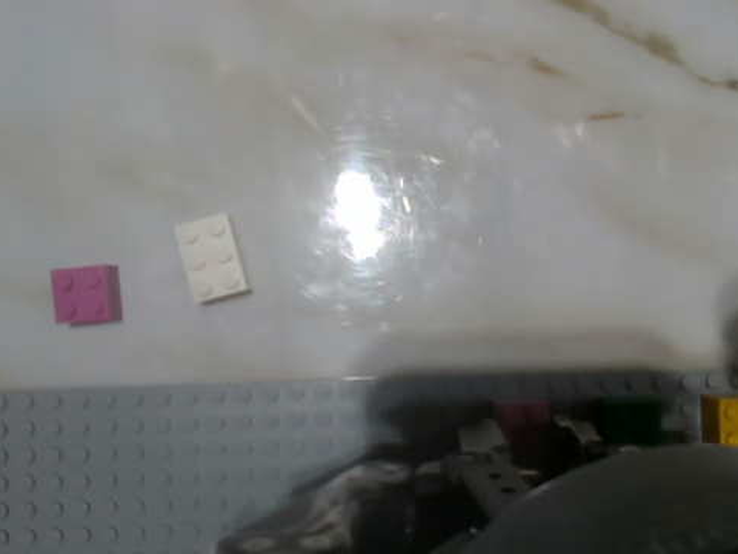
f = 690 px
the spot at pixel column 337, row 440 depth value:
0.212 meters.
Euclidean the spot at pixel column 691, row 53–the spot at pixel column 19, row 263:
0.218 meters.
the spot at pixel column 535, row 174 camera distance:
0.216 meters.
